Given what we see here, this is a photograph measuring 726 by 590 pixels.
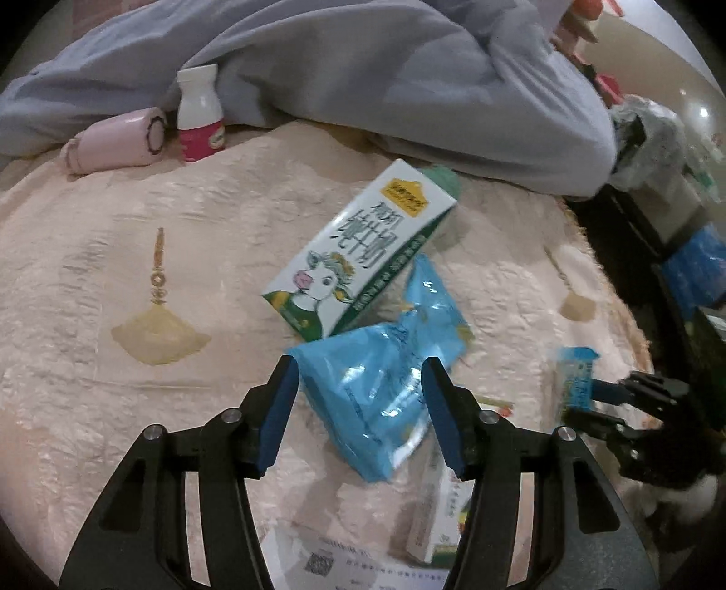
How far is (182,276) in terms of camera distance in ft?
0.550

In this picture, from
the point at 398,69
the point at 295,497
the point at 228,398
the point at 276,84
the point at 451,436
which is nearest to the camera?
the point at 451,436

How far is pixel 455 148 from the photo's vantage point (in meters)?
0.235

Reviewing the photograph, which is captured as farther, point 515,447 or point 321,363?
point 321,363

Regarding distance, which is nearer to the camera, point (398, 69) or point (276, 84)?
point (398, 69)

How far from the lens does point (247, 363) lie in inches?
6.17

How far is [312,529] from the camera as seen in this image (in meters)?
0.112

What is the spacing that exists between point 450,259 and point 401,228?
0.103 metres

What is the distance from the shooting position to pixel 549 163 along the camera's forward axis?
0.726ft

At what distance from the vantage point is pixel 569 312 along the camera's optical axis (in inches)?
9.08

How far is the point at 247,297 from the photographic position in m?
0.178

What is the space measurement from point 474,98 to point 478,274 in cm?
15.9

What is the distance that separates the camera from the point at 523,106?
0.174 meters

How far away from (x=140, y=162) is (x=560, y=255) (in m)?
0.472

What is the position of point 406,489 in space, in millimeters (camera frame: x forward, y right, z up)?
(134, 28, -113)

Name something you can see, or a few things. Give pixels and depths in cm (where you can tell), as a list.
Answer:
- grey-blue quilt (363, 68): 18.6 cm
- white-pink bottle (198, 114): 19.0 cm
- printed paper (345, 563)
- crumpled blue wrapper (381, 386): 13.0 cm
- white-green milk carton (359, 250): 14.7 cm
- pink cylinder (114, 143)

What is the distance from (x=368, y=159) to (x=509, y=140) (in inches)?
5.79

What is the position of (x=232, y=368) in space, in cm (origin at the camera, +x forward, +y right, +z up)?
(15.2, -7.6, -4.3)
